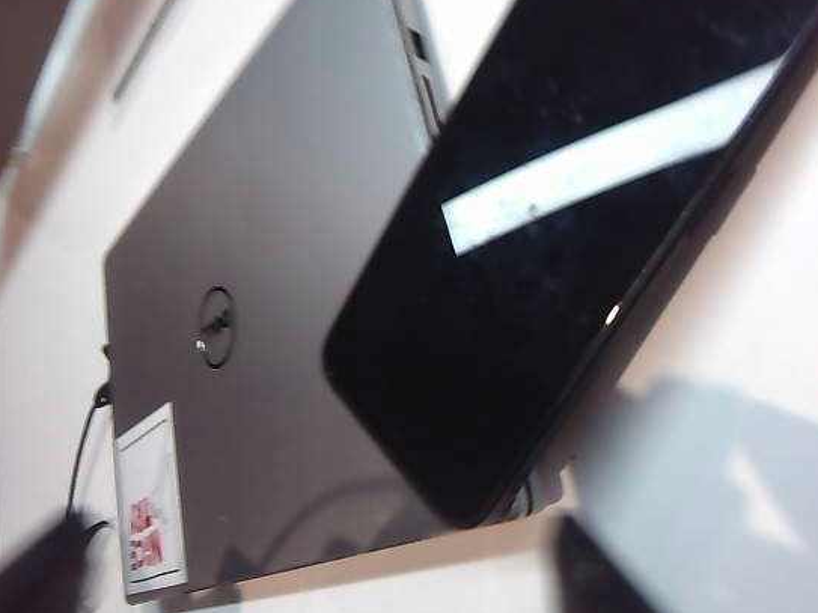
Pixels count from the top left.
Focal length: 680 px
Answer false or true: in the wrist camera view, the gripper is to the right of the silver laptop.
True.
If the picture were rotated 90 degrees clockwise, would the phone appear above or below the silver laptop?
Below.
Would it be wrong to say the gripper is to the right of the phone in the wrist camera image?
Yes.
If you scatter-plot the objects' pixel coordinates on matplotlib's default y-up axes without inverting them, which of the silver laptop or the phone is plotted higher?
The silver laptop.
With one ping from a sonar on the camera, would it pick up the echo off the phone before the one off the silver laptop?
Yes.
